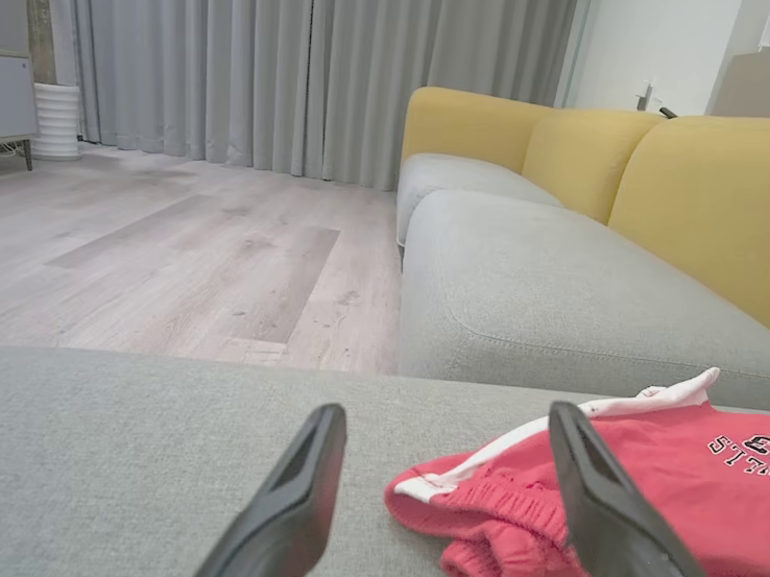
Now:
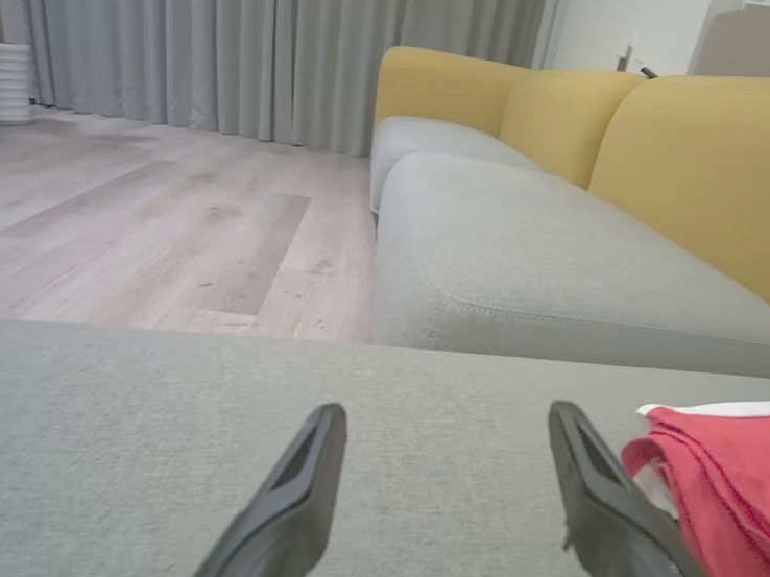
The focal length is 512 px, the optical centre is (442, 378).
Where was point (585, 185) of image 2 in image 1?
[605, 220]
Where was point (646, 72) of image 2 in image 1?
[665, 112]
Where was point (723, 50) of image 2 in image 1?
[742, 91]
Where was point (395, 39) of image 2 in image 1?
[423, 79]
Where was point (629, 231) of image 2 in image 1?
[646, 266]
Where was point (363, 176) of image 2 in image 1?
[390, 210]
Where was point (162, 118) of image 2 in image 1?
[200, 154]
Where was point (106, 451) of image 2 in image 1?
[173, 466]
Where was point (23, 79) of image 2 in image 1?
[72, 118]
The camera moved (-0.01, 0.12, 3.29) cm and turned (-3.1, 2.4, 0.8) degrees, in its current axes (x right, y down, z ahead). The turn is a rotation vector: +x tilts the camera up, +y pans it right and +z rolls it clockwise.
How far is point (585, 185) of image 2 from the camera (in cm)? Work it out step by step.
Match in image 1: (605, 220)
Lens distortion: small
Corrected for the turn = (605, 220) rotated by (3.1, -2.4, -0.8) degrees = (582, 189)
Shift in y = 189 - 185 = 4 px, too small to triangulate
Estimated depth ≈ 158.0 cm
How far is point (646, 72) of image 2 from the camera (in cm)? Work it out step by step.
Match in image 1: (665, 112)
Lens distortion: small
Corrected for the turn = (665, 112) rotated by (3.1, -2.4, -0.8) degrees = (642, 78)
Shift in y = 78 - 72 = 6 px, too small to triangulate
Estimated depth ≈ 176.1 cm
